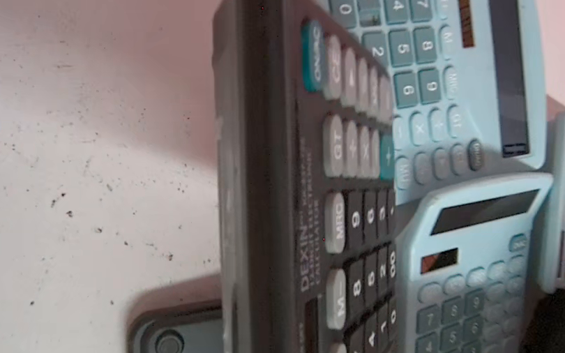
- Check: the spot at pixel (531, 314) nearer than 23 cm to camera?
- No.
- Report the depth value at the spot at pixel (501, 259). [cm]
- 30.4 cm.
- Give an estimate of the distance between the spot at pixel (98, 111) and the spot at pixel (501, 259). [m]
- 0.258 m.
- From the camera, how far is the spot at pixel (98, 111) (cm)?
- 20.5 cm.
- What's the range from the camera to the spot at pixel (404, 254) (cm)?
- 26.0 cm.
